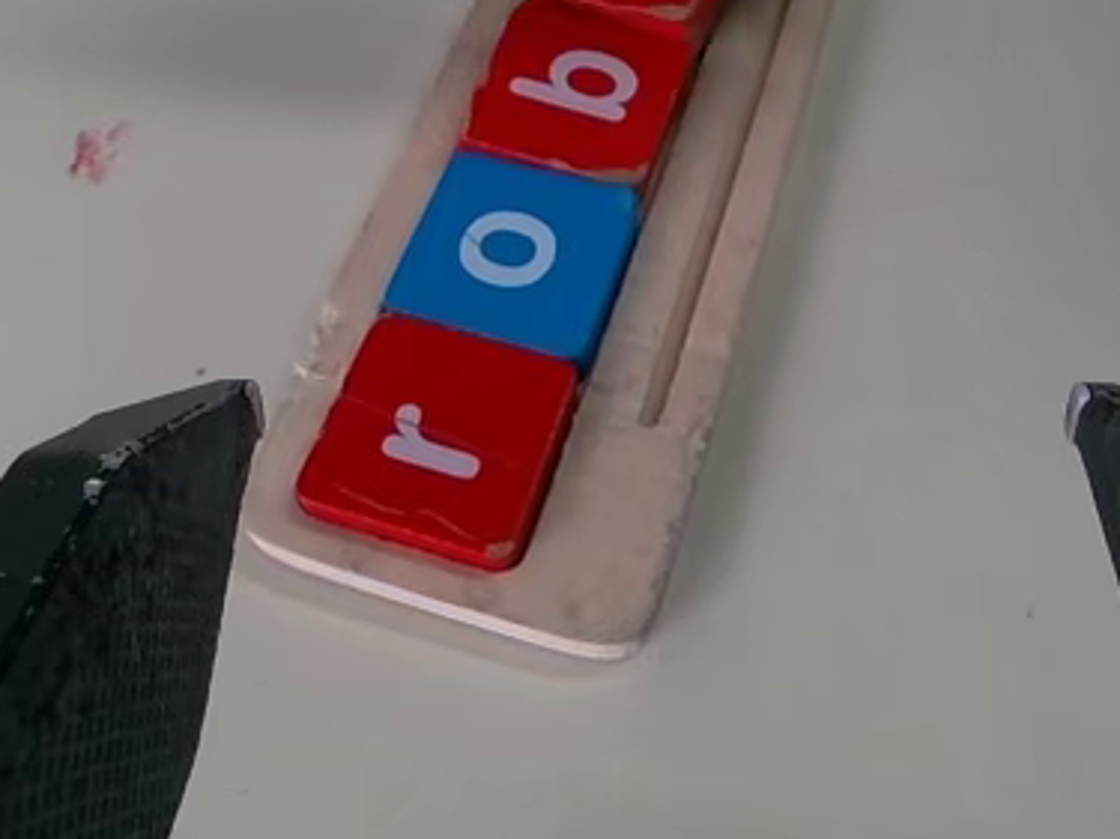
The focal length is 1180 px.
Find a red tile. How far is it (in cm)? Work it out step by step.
Position in the image: (431, 458)
Edges: (336, 408), (550, 473)
Size in the image = √((550 - 336)² + (473 - 408)²) = 224 px
Real size ≈ 3.1 cm
Distance = focal length × real size / size in the image = 1180 × 3.1 / 224 = 16.3 cm
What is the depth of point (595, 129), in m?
0.19
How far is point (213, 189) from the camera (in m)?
0.19
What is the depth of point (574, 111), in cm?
18.8
